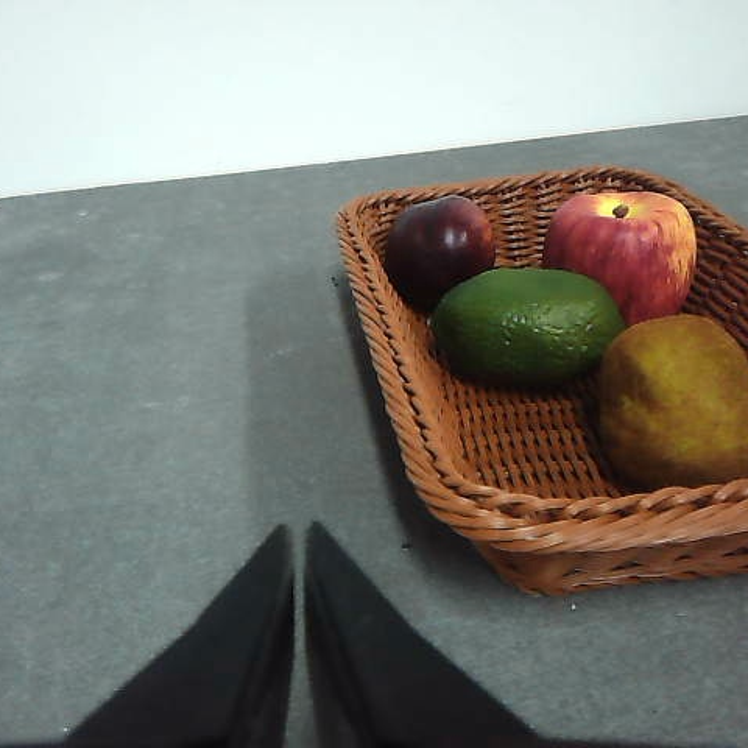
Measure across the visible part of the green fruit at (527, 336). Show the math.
Real size: about 5.4 cm
Edges: (527, 268), (527, 384)
Size in pixels = 384 - 268 = 116 px
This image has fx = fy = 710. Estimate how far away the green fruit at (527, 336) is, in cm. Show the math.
Distance from the camera = focal length * real size / size in pixels = 710 * 5.4 / 116 = 33.1 cm
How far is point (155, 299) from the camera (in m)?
0.479
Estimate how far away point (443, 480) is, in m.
0.215
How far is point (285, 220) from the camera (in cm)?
58.7
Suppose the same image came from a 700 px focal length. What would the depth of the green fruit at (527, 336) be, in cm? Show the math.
Distance from the camera = focal length * real size / size in pixels = 700 * 5.4 / 116 = 32.6 cm
